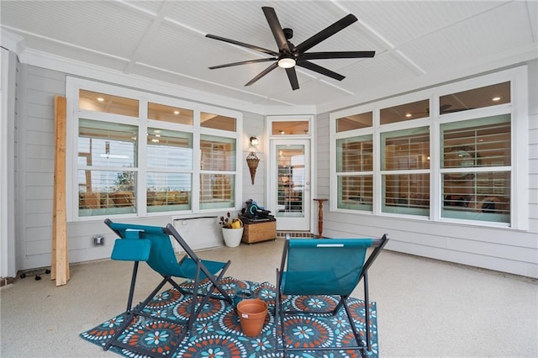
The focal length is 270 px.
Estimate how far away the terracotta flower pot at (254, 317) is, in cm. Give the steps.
Edge pixels: (252, 298), (252, 337)
Real size ≈ 29.7 cm
Size in the image = 337 - 298 = 39 px
Depth = focal length × real size / size in the image = 270 × 29.7 / 39 = 205.6 cm
